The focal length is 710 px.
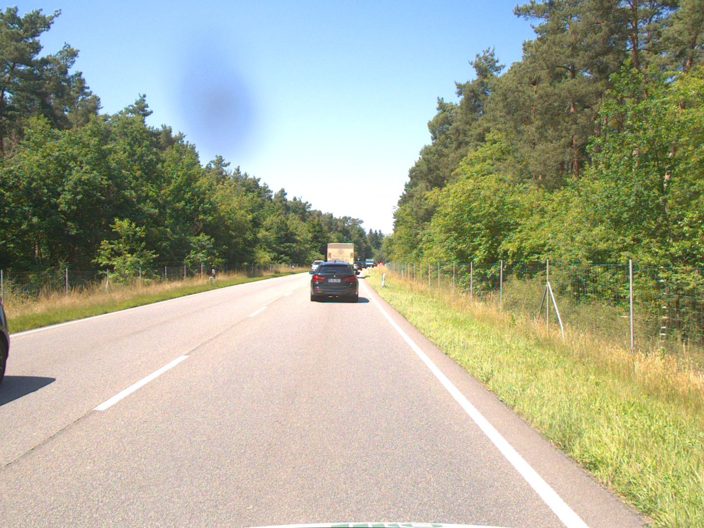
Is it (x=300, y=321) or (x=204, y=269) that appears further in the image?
(x=204, y=269)

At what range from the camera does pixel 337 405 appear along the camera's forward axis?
7638 mm

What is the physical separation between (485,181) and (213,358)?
34570 millimetres

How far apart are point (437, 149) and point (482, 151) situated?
28270 mm

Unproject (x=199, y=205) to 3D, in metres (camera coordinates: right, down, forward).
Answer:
(-13.43, -4.93, 62.59)

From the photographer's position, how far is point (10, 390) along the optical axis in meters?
8.20

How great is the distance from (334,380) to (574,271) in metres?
22.6

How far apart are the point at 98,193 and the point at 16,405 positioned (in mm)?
37156

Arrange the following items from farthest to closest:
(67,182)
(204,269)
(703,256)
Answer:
(204,269) > (67,182) > (703,256)

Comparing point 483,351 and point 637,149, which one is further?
point 637,149

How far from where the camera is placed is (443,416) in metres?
7.15

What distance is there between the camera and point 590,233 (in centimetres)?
2913

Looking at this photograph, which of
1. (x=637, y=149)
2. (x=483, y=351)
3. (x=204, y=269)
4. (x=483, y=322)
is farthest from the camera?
(x=204, y=269)

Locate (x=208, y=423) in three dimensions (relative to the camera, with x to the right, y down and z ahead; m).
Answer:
(-1.36, 1.44, 6.76)

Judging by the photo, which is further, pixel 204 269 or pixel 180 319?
pixel 204 269

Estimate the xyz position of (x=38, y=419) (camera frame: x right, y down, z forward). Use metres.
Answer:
(-2.99, 1.42, 6.78)

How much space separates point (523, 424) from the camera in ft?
22.2

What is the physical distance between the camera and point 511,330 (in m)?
15.2

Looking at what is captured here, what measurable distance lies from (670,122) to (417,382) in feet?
49.0

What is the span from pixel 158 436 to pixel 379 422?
2054 mm

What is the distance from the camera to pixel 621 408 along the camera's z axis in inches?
288

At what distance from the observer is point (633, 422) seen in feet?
21.5

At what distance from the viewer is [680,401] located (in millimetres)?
8010
